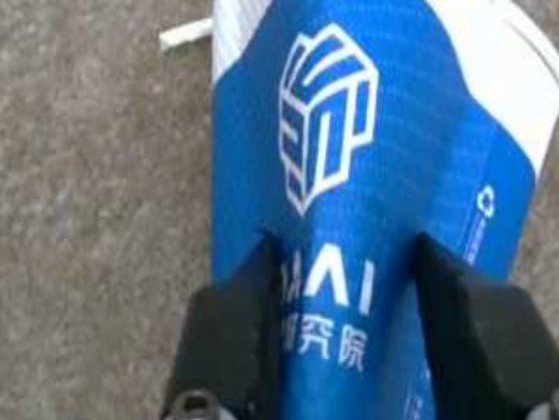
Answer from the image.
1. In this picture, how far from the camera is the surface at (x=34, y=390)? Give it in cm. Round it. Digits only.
16
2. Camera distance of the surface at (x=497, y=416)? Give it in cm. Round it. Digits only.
9
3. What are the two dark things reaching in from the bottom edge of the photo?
They are the black fingers of a gripper.
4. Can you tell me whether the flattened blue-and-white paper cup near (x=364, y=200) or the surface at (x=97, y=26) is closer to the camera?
flattened blue-and-white paper cup near (x=364, y=200)
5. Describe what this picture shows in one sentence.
A black two-fingered gripper is positioned around a blue and white paper cup with a white logo and lettering, lying on a speckled grey-brown surface.
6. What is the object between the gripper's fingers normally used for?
Holding drinks
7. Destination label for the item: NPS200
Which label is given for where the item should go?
The item should go to the place labelled NPS200.
